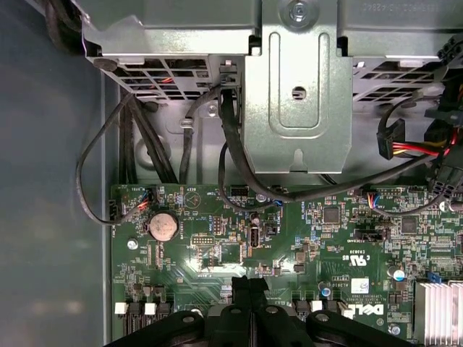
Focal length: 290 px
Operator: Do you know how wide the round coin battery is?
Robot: 22 mm
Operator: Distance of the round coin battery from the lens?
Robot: 204 mm
